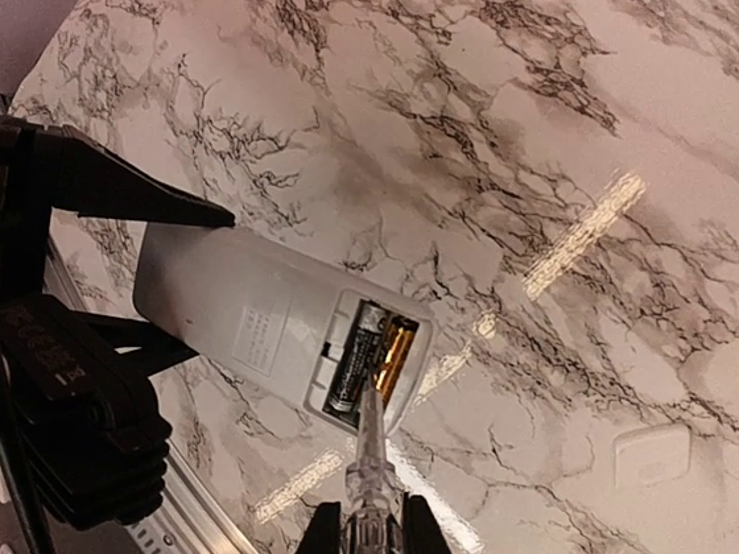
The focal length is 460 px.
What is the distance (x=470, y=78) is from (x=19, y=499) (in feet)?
0.968

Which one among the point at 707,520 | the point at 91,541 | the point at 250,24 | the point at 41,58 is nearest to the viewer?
the point at 707,520

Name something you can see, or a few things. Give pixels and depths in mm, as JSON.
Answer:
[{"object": "screwdriver", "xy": [370, 504], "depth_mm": 85}]

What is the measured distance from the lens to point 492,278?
25.9cm

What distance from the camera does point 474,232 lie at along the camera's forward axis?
0.263 m

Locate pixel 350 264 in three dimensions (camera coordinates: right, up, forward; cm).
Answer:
(-1.2, 0.8, 28.6)

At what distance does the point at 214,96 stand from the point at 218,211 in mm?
206

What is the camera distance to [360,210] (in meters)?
0.285

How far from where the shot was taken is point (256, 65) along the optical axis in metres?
0.314

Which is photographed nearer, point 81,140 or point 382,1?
point 81,140

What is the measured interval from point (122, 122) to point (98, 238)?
108mm

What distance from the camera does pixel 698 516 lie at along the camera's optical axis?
21.0cm

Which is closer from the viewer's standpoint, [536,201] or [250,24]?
[536,201]

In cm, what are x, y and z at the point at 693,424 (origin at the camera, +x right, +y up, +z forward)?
(19.7, -8.7, 21.7)

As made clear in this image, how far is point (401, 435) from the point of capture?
272 millimetres

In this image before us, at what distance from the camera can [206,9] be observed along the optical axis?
0.334m

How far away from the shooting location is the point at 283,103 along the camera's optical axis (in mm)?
305

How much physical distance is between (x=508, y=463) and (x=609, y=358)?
0.285ft
